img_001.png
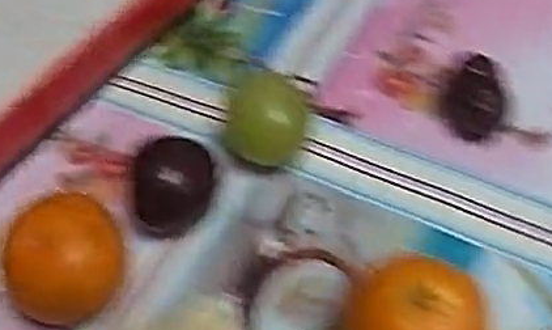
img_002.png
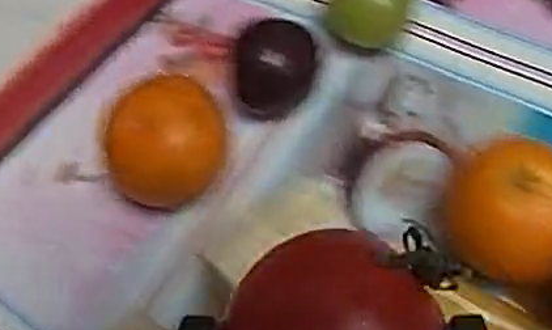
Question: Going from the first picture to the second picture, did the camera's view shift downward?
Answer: yes

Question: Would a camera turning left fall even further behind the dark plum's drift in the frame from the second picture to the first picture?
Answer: no

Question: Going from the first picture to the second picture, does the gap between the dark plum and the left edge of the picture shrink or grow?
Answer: grow

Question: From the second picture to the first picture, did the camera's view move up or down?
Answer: up

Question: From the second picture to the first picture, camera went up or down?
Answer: up

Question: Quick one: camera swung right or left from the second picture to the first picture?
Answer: right

